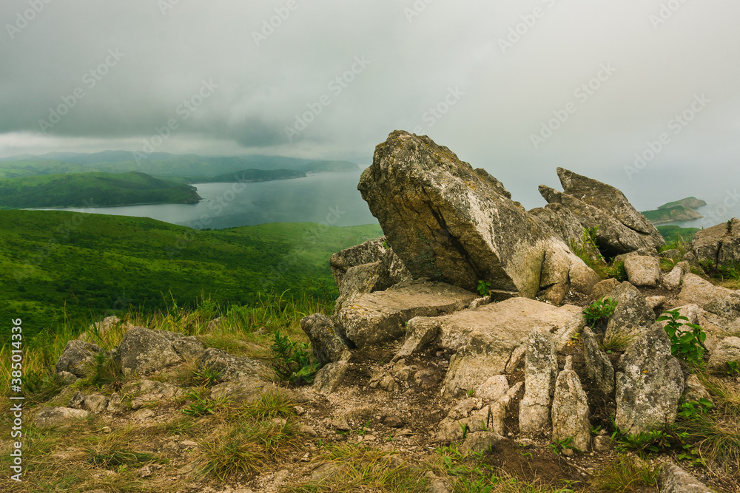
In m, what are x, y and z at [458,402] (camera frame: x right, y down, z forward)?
(1.21, 2.13, 4.93)

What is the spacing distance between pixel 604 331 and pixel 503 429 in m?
2.68

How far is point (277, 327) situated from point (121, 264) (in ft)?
49.4

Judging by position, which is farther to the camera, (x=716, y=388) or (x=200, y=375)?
(x=200, y=375)

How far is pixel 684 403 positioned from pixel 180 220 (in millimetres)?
51472

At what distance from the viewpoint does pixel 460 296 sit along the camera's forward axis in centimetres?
792

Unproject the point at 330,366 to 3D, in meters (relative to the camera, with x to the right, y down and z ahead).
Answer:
(-0.67, 2.03, 6.13)

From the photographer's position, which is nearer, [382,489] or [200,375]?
[382,489]

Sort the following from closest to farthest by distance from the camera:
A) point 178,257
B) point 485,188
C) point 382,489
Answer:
point 382,489 < point 485,188 < point 178,257

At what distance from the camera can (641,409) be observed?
4105 mm

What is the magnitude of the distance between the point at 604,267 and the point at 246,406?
958 cm

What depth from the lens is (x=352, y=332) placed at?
6785 mm

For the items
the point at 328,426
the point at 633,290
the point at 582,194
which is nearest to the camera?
the point at 328,426

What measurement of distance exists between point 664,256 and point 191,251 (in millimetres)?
25188

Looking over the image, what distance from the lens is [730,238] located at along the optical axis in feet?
29.4

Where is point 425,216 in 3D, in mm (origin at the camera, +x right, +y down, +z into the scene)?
(1212, -650, 7949)

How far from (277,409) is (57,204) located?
261 ft

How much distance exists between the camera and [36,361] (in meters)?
7.20

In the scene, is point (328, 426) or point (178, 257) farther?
point (178, 257)

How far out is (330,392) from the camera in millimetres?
5641

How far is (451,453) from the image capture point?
4.12 meters

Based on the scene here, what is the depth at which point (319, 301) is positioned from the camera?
12.2 m

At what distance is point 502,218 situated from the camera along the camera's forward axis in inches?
318
